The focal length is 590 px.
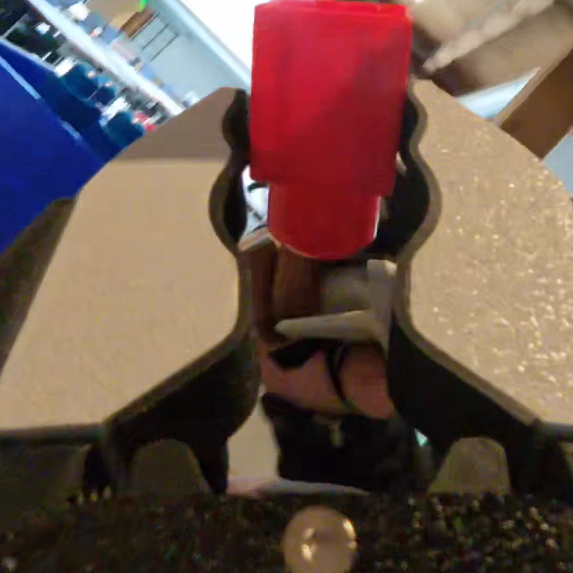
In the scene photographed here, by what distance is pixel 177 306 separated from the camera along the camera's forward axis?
80 mm

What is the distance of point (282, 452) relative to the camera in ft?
1.00

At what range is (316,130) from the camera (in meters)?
0.12

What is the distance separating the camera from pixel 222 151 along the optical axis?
10.3cm

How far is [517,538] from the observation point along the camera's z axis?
0.185 feet

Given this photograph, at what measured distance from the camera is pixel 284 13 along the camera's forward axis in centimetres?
10.6

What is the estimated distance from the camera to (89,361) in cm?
7.5

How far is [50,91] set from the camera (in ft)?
1.50
